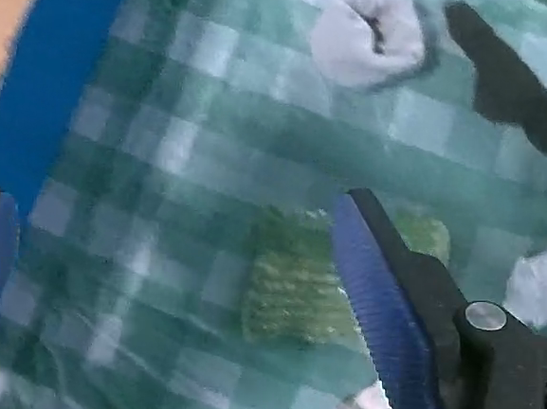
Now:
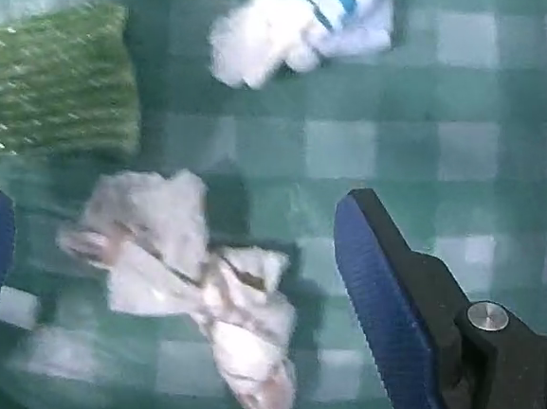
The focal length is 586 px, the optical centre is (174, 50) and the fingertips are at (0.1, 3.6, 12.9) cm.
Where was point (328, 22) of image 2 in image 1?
out of view
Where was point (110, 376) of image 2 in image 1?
out of view
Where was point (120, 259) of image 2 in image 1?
out of view
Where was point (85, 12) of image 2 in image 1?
[412, 224]
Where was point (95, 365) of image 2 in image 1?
out of view
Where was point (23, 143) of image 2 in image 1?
[324, 331]
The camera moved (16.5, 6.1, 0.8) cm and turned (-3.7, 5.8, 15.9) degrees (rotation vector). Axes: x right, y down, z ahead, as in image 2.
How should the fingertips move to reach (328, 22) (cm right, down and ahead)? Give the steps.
Same point in image 1: out of view, so can't triangulate
Depth by eye ≈ 25.3 cm
Right of the camera ≈ 6.8 cm
Down from the camera ≈ -1.2 cm
From the fingertips = (right, down, depth) - fingertips = (6.8, -1.2, 25.3) - (0.1, 3.6, 12.9) = (6.7, -4.8, 12.4) cm
If I closed now, would that point be between the fingertips? no
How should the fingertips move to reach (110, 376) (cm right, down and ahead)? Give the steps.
Same point in image 1: out of view, so can't triangulate
Depth by eye ≈ 27.5 cm
Right of the camera ≈ -3.4 cm
Down from the camera ≈ 17.3 cm
From the fingertips = (right, down, depth) - fingertips = (-3.4, 17.3, 27.5) - (0.1, 3.6, 12.9) = (-3.5, 13.7, 14.6) cm
If I closed now, would that point be between the fingertips? no
